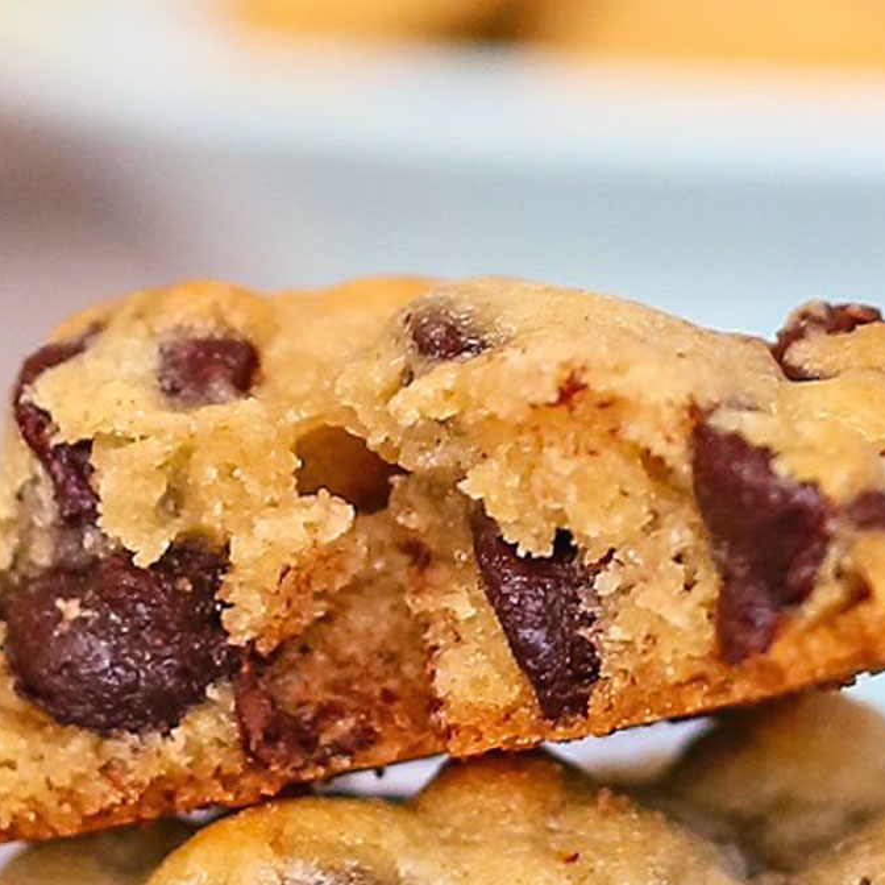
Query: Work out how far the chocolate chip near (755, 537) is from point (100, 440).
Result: 3.4 cm
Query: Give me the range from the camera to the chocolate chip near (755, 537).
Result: 19.5 cm
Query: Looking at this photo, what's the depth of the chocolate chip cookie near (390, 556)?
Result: 20.9 cm
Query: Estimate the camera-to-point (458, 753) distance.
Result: 20.7 cm
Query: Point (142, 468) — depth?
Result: 20.5 cm
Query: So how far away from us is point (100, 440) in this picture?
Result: 20.5 cm
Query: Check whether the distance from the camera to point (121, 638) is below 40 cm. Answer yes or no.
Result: yes
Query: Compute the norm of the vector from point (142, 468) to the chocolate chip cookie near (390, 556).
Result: 1.4 cm
